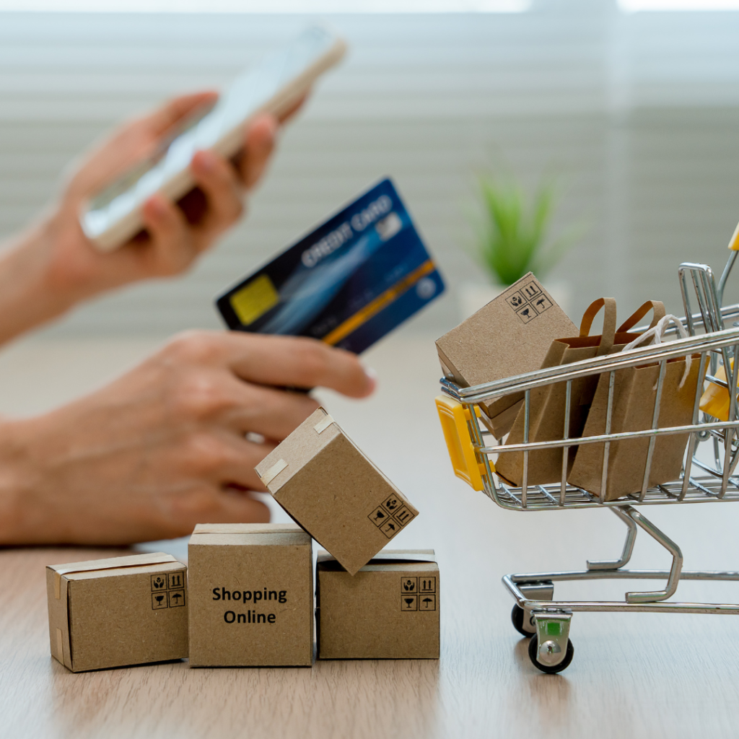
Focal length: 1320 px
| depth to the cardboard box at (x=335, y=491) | 14.4 inches |
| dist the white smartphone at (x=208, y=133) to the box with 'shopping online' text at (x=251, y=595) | 10.2 inches |
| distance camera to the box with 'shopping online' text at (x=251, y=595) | 14.5 inches |
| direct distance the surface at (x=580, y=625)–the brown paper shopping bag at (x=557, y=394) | 3.0 inches |
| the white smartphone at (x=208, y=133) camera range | 22.2 inches |
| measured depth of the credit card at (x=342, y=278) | 19.4 inches |
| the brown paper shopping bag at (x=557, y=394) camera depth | 14.2 inches |
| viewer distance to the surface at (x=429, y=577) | 14.7 inches |
